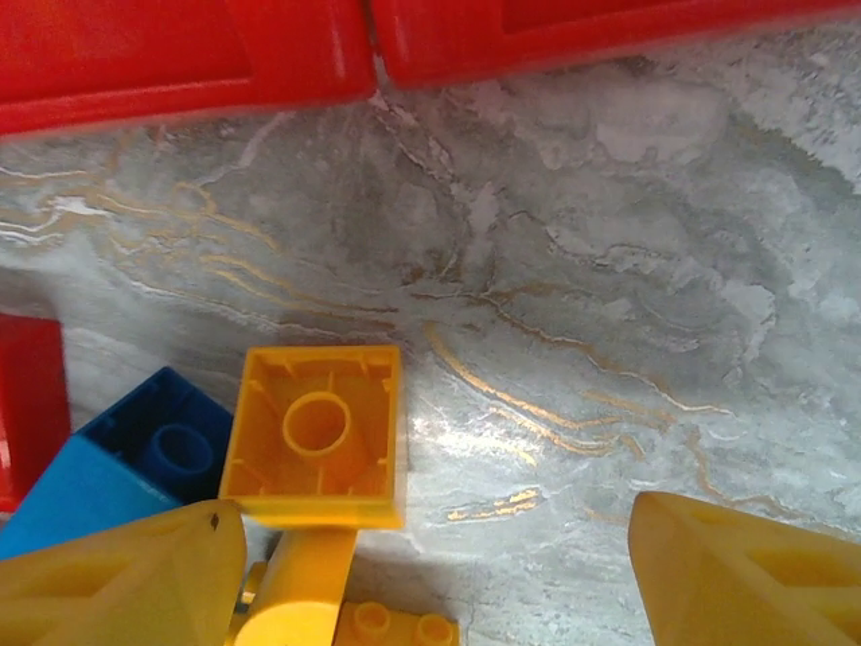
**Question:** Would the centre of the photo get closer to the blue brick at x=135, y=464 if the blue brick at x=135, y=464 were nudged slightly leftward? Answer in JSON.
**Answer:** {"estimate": "no"}

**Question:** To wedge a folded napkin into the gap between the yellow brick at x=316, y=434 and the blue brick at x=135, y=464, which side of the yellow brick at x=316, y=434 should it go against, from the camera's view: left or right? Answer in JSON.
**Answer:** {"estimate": "left"}

